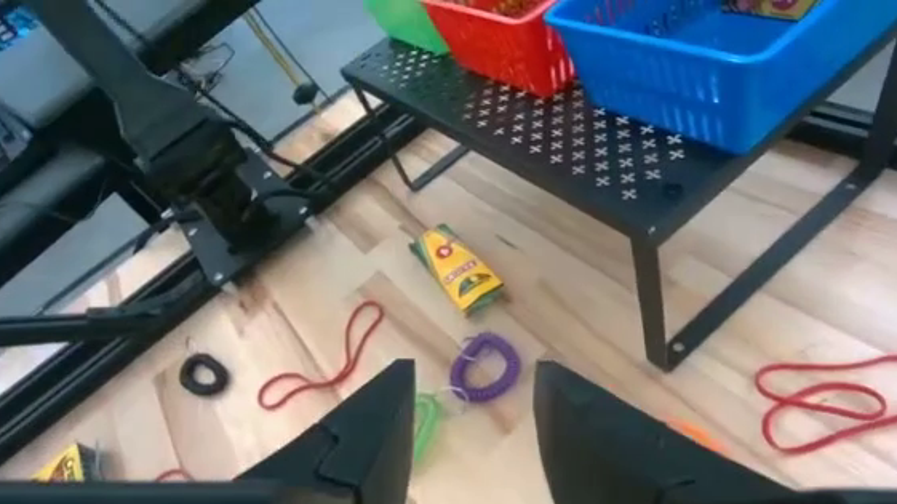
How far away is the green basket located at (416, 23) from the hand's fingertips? 341 mm
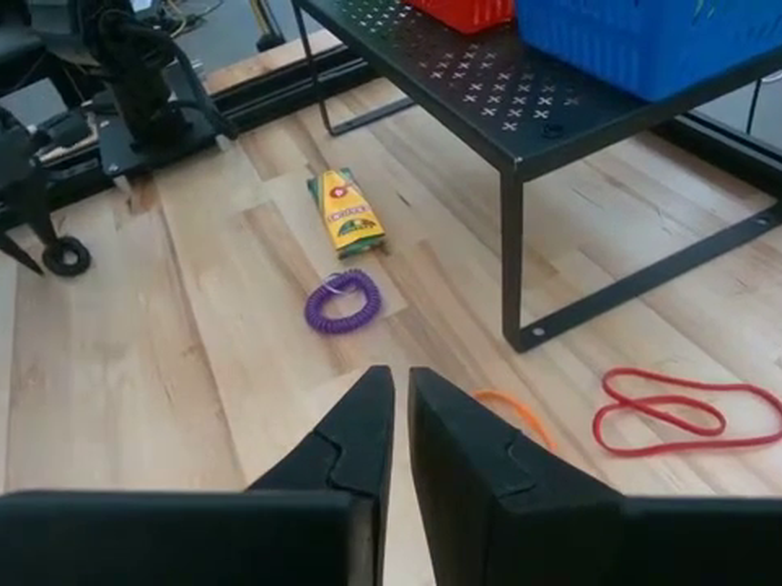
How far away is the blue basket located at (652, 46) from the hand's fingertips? 171 mm
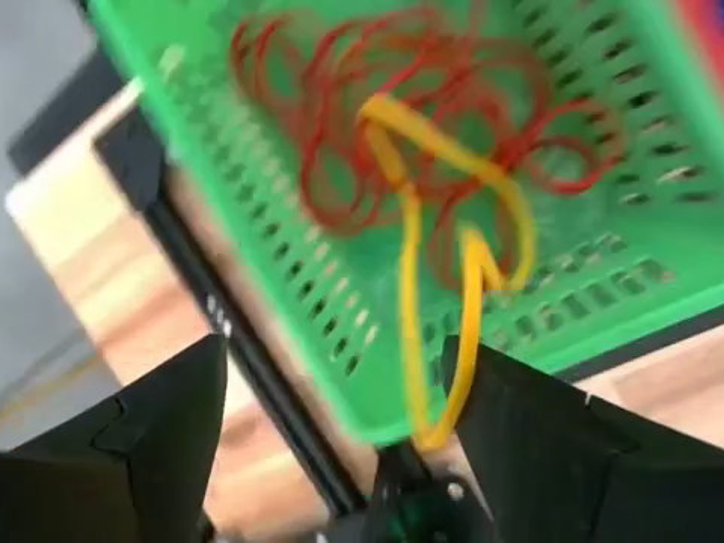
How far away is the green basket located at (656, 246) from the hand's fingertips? 97 mm
